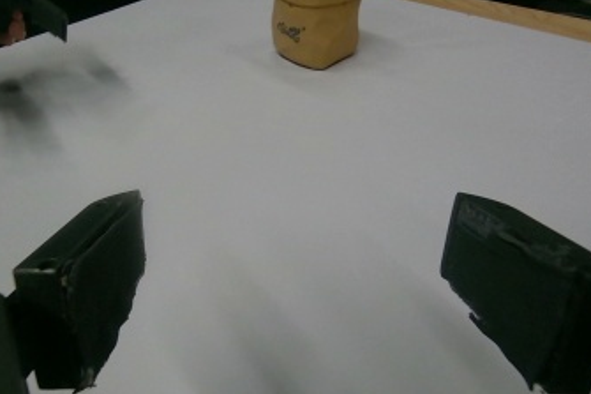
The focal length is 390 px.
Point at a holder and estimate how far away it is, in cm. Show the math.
Pixel: (316, 25)
Endpoints: (272, 27), (357, 27)
Apparent size = 357 - 272 = 85 px
Physical size ≈ 7.8 cm
Distance from the camera = focal length × physical size / apparent size = 390 × 7.8 / 85 = 35.8 cm
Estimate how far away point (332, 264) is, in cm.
21.0
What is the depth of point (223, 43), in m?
0.427
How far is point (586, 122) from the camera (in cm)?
26.2
